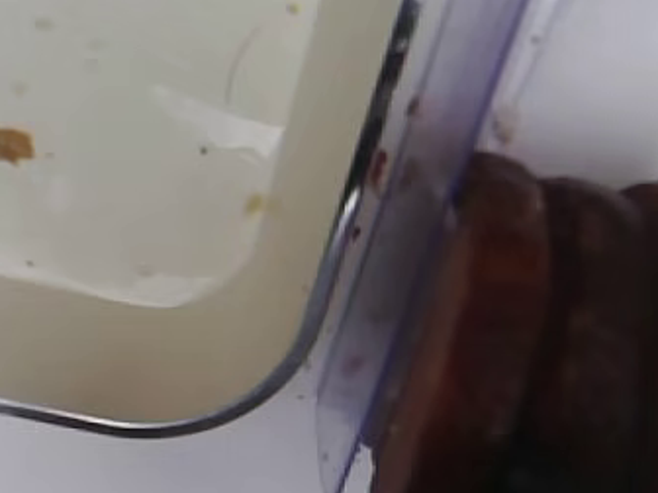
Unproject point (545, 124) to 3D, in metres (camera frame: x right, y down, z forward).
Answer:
(0.035, -0.020, 0.161)

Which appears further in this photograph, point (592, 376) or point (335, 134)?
point (335, 134)

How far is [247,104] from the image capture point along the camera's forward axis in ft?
0.51

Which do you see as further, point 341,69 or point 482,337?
point 341,69

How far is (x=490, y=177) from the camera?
129 millimetres

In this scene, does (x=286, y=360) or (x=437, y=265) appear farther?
(x=286, y=360)

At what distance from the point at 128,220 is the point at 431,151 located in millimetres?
53

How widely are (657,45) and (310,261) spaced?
6.4cm

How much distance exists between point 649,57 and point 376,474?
0.08 metres

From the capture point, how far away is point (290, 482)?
0.20m

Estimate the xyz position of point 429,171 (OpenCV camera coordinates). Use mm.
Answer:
(17, -12, 161)

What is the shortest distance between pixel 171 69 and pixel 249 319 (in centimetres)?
4.5

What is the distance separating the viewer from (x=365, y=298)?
175 mm

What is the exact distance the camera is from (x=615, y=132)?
0.16m

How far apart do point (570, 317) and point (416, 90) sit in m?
0.05

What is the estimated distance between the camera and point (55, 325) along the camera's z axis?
0.543 feet

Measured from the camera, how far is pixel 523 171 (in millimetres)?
133

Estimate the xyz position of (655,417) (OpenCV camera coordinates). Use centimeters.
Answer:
(3.8, 2.0, 11.7)

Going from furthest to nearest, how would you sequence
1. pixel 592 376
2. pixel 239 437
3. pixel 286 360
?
pixel 239 437 > pixel 286 360 > pixel 592 376

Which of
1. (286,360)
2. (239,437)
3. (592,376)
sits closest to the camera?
(592,376)

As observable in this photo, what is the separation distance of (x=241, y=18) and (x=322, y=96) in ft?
0.06

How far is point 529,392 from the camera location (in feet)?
0.39

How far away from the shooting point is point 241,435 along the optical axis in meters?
0.19
